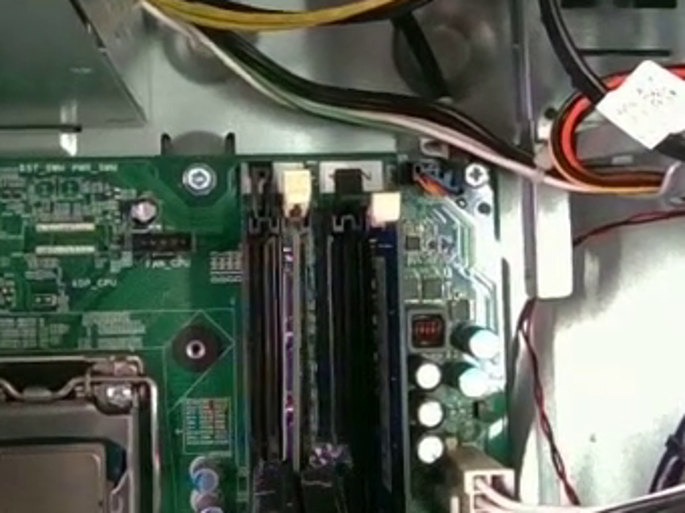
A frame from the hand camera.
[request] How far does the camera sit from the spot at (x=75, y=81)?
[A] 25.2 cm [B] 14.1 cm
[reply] B
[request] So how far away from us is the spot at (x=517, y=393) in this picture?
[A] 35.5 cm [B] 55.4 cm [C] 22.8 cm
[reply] C
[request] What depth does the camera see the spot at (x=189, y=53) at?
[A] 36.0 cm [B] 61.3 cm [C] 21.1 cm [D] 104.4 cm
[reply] C
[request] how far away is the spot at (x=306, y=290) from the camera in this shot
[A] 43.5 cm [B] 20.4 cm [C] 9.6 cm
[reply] B
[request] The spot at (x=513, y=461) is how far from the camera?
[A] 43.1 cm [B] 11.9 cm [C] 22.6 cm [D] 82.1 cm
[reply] C
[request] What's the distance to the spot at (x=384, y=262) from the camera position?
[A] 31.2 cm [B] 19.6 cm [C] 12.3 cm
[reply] B
